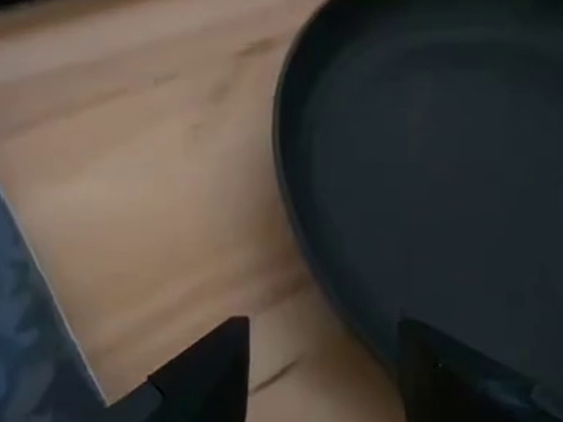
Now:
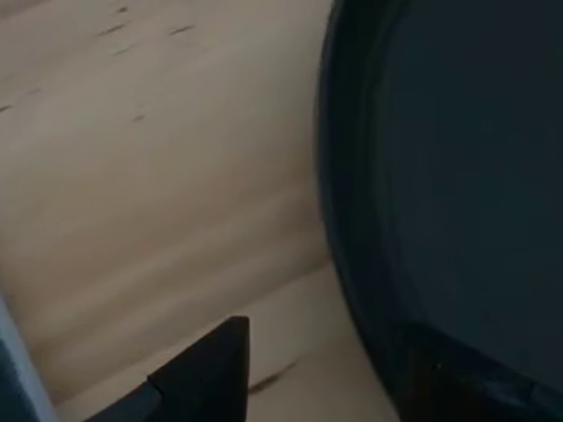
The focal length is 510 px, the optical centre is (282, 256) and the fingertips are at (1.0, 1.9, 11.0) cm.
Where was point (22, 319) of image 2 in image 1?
[80, 328]
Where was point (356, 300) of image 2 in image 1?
[339, 303]
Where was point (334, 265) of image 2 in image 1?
[320, 279]
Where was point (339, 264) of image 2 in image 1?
[320, 278]
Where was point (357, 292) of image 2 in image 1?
[339, 298]
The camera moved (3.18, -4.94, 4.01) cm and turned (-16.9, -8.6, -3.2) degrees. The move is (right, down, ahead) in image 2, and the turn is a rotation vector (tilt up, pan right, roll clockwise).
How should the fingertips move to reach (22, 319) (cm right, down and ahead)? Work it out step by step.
In image 1: (80, 328)
Lens distortion: small
Without the rotation = (80, 328) rotated by (16.9, 8.6, 3.2) degrees = (164, 168)
Parallax in y = 168 - 319 = -151 px
Pixels from centre = 168 - 256 = -88 px
Depth = (focal length * move down - pixels from centre * move ahead) / parallax = (510 * (-4.94) - (-88) * 4.01) / (-151) = (-2519.4 - (-352.88)) / (-151) = -2166.52 / (-151) = 14.3 cm
Right of the camera = (x - centre x) * depth / focal length = (22 - 282) * 14.3 / 510 = -7.3 cm
Down from the camera = (y - centre y) * depth / focal length = (319 - 256) * 14.3 / 510 = 1.8 cm
From the fingertips = (right, down, depth) - fingertips = (-7.3, 1.8, 14.3) - (1.0, 1.9, 11.0) = (-8.3, -0.1, 3.3) cm
Between the fingers? no
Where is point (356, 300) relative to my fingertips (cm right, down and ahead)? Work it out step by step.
In image 1: (339, 303)
Lens distortion: small
Without the rotation = (339, 303) rotated by (16.9, 8.6, 3.2) degrees = (422, 155)
Parallax in y = 155 - 300 = -145 px
Pixels from centre = 155 - 256 = -101 px
Depth = (focal length * move down - pixels from centre * move ahead) / parallax = (510 * (-4.94) - (-101) * 4.01) / (-145) = (-2519.4 - (-405.01)) / (-145) = -2114.39 / (-145) = 14.6 cm
Right of the camera = (x - centre x) * depth / focal length = (356 - 282) * 14.6 / 510 = 2.1 cm
Down from the camera = (y - centre y) * depth / focal length = (300 - 256) * 14.6 / 510 = 1.3 cm
From the fingertips = (right, down, depth) - fingertips = (2.1, 1.3, 14.6) - (1.0, 1.9, 11.0) = (1.1, -0.6, 3.6) cm
Between the fingers? no
